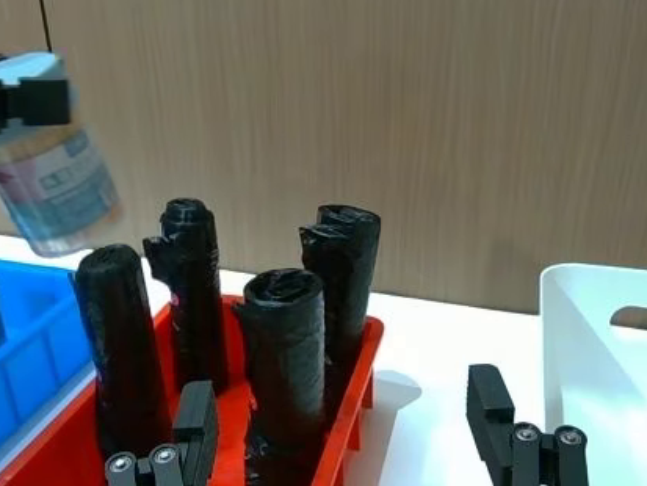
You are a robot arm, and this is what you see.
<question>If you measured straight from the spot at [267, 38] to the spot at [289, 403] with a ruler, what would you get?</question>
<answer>0.370 m</answer>
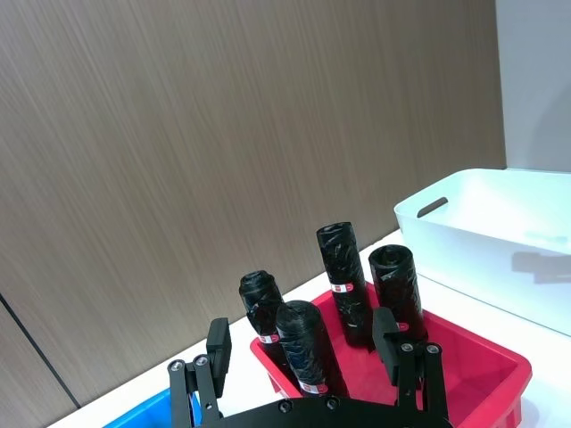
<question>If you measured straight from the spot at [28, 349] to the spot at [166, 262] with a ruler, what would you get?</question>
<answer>0.208 m</answer>
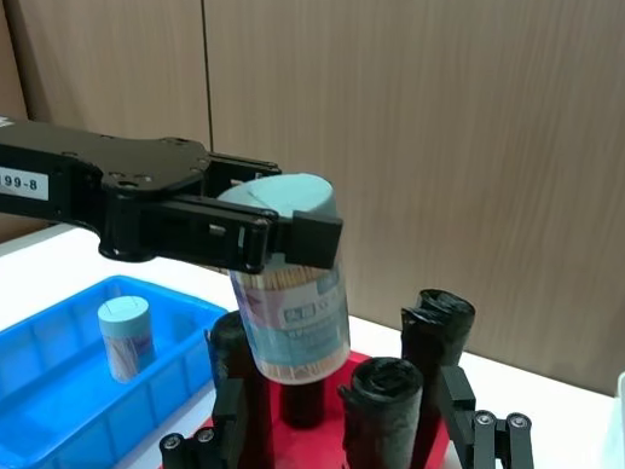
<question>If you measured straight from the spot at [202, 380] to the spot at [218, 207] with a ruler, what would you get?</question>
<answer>0.401 m</answer>
